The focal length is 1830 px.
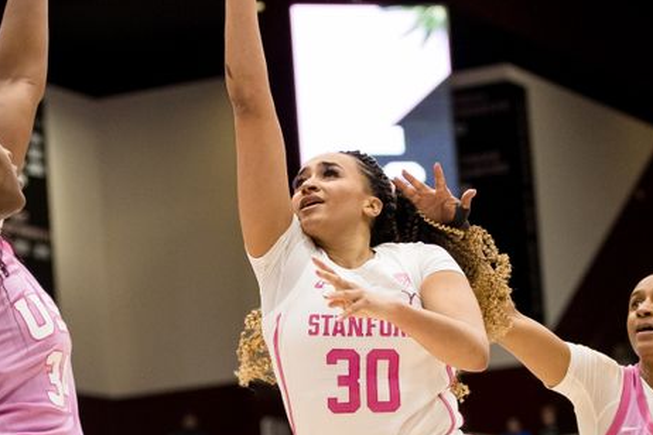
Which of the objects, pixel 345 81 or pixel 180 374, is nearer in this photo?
pixel 345 81

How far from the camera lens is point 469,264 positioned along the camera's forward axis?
5257mm

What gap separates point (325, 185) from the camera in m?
4.93

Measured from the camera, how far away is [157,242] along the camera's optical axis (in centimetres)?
2381

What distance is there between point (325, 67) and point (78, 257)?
819cm

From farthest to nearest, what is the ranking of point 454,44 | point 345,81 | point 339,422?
1. point 454,44
2. point 345,81
3. point 339,422

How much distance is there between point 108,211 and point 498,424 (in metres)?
5.74

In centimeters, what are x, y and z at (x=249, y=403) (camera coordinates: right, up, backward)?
(-97, -234, -2306)

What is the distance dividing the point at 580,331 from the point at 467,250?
62.4 ft

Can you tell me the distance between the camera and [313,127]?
15608 mm

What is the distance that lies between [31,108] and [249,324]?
1264mm

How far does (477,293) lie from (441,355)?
0.93 metres

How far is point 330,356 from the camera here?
465 centimetres

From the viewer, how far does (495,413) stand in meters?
22.9

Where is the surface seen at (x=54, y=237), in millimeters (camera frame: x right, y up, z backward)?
(-3381, -255, -22717)

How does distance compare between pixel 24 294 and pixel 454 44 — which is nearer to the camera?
pixel 24 294

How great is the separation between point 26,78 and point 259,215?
834mm

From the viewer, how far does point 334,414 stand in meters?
4.64

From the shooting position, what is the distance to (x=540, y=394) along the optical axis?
22.7 m

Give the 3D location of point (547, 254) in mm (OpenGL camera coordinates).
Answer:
(2815, -477, -23241)

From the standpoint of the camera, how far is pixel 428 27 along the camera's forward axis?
17.0 m

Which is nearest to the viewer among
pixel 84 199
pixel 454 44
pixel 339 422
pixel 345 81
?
pixel 339 422

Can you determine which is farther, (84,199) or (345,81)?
(84,199)
